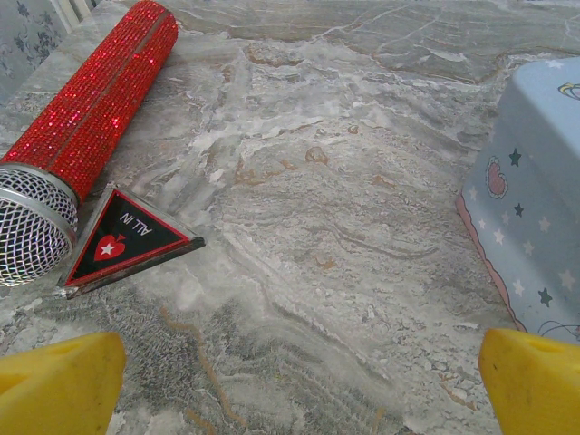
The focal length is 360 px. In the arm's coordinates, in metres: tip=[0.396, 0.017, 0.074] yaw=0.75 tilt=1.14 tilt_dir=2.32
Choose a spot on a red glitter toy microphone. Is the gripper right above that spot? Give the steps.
Red glitter toy microphone: at (51, 168)
Going straight down, the gripper lands at: (302, 401)
Gap right in the image ≈ -0.117 m
Gap up in the image ≈ 0.091 m
Image right, in the arm's axes = (cos(yaw), sin(yaw)) = (cos(0.75), sin(0.75)) = (0.732, 0.682)
Image up, in the arm's axes = (-sin(yaw), cos(yaw)) = (-0.682, 0.732)
Move = gap right × image right + gap up × image up = -0.117 × (0.732, 0.682) + 0.091 × (-0.682, 0.732) = (-0.148, -0.013) m
New position = tip + move = (0.396, 0.017) + (-0.148, -0.013) = (0.248, 0.004) m
Distance to move = √((-0.148)² + (-0.013)²) = 0.149 m
Lined up (within 0.02 m)? 0.149 ≥ 0.02, so no
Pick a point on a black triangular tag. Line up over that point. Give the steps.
Black triangular tag: at (128, 237)
Going straight down, the gripper lands at: (302, 401)
Gap right in the image ≈ -0.085 m
Gap up in the image ≈ 0.073 m
Image right, in the arm's axes = (cos(yaw), sin(yaw)) = (cos(0.75), sin(0.75)) = (0.732, 0.682)
Image up, in the arm's axes = (-sin(yaw), cos(yaw)) = (-0.682, 0.732)
Move = gap right × image right + gap up × image up = -0.085 × (0.732, 0.682) + 0.073 × (-0.682, 0.732) = (-0.112, -0.005) m
New position = tip + move = (0.396, 0.017) + (-0.112, -0.005) = (0.284, 0.012) m
Distance to move = √((-0.112)² + (-0.005)²) = 0.112 m
Lined up before moving (within 0.02 m)? 0.112 ≥ 0.02, so no
